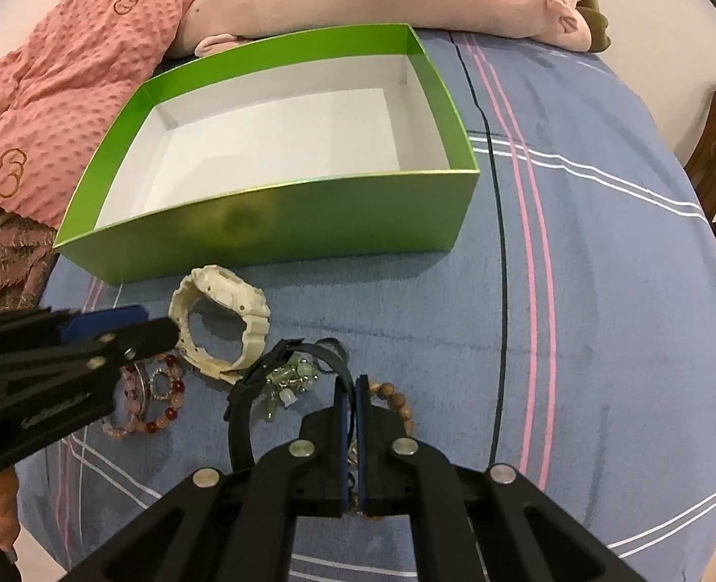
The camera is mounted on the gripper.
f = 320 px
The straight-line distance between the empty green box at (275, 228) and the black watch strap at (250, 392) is 3.5 in.
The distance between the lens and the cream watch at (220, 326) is 7.4 in.
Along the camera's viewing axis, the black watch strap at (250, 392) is 4.4 in out.
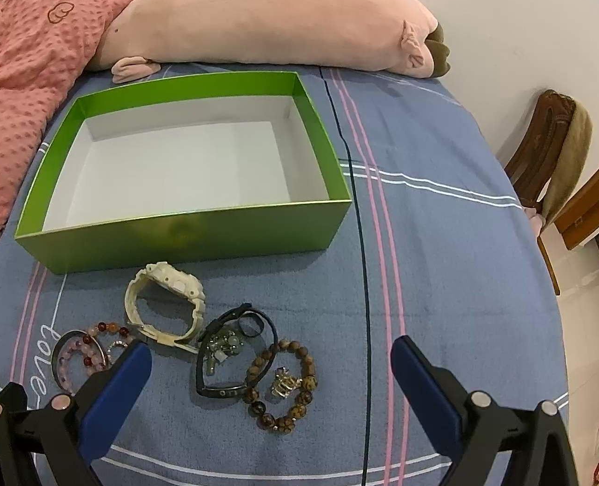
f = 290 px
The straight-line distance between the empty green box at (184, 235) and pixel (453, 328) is 10.3 in.
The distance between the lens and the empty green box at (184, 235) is 7.9 in.
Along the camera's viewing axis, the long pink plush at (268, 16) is 13.7 in out.
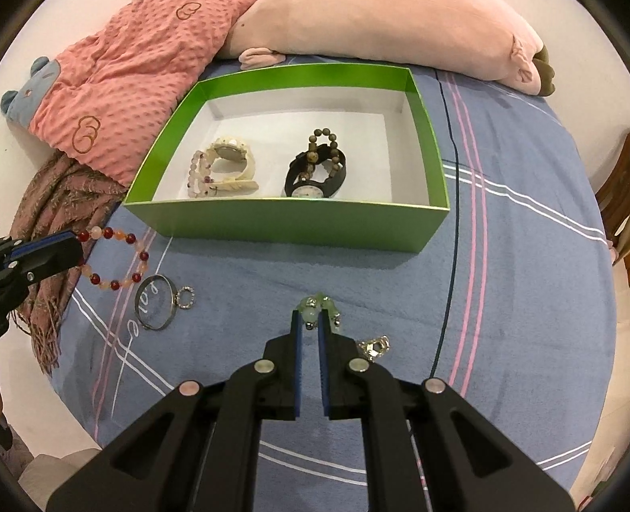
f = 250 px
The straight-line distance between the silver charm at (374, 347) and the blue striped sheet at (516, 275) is 6.6 in.
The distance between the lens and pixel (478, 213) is 8.5 in.
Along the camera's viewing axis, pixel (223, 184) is 9.3 in out.
